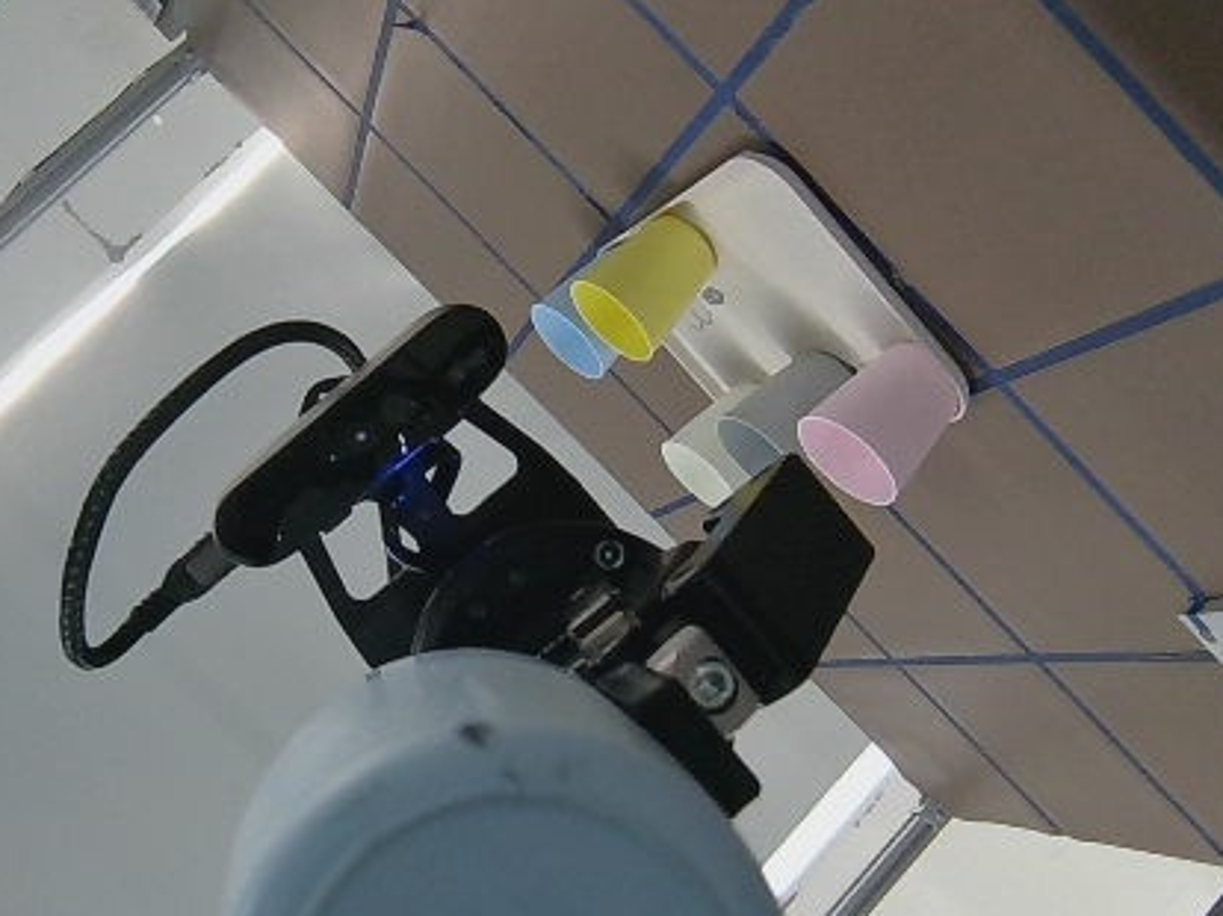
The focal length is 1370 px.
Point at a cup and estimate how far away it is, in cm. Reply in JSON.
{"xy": [639, 285], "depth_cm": 95.8}
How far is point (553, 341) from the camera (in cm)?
110.5
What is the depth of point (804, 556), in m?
0.266
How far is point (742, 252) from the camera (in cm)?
93.6
